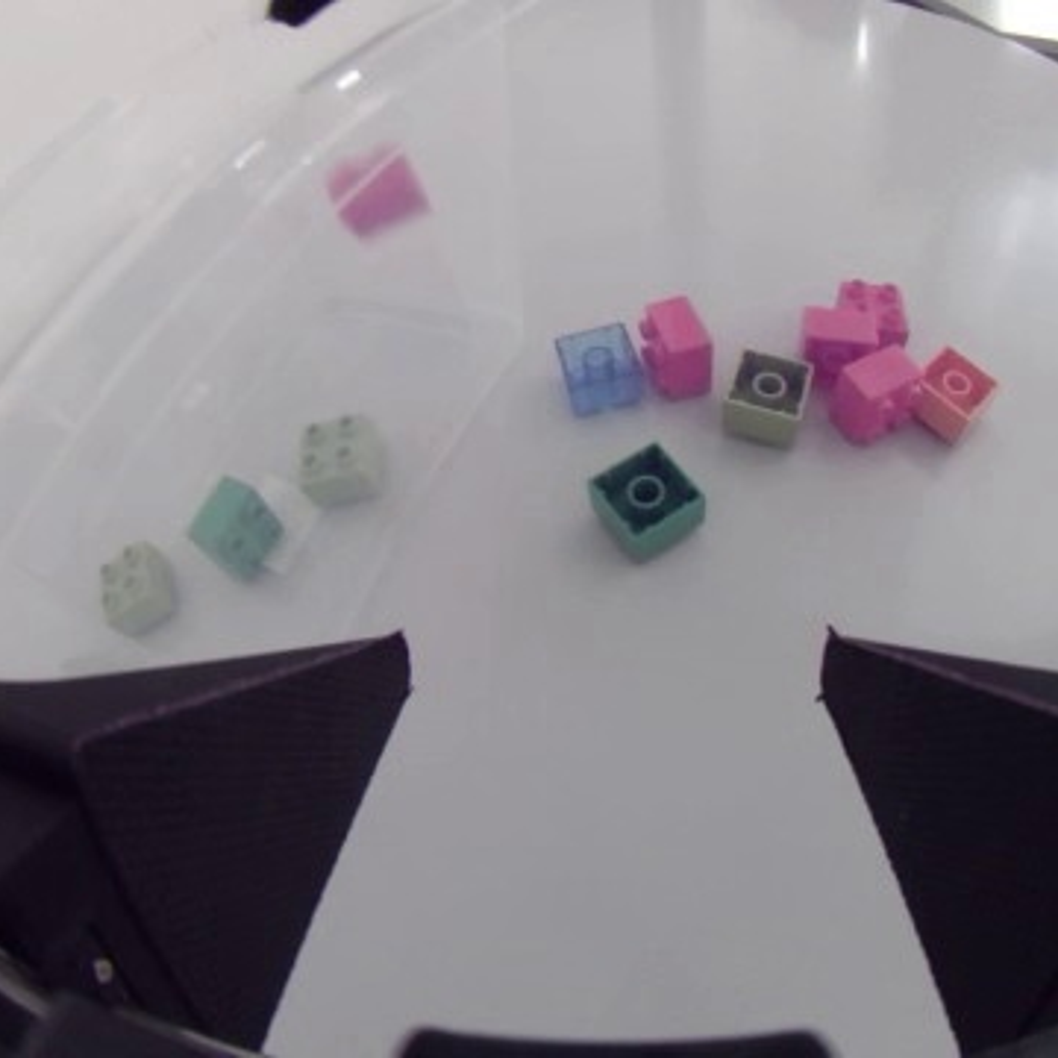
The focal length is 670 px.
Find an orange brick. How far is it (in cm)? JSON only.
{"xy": [953, 389], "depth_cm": 26.7}
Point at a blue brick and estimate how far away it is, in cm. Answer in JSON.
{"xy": [601, 365], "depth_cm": 27.6}
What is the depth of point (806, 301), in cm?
31.9
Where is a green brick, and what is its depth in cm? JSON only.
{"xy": [648, 498], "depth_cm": 24.8}
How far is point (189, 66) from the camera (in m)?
0.22
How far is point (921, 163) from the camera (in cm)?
39.2
